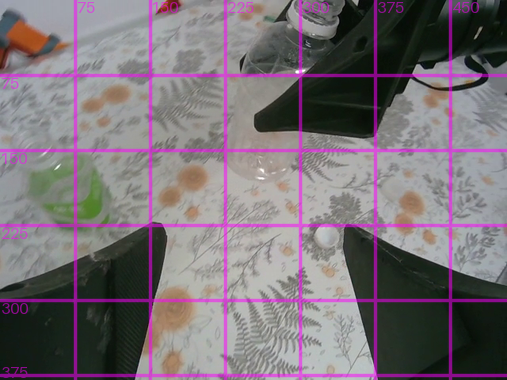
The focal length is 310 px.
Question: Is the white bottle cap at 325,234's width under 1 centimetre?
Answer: no

